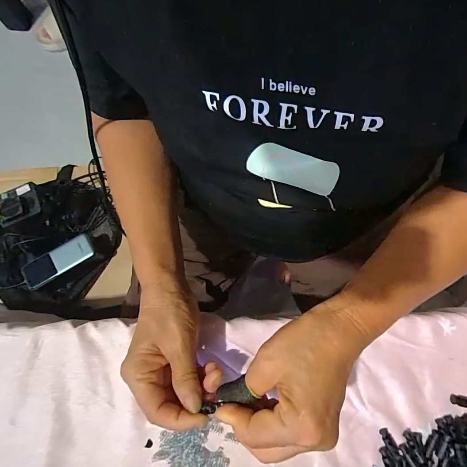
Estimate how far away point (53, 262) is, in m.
0.527
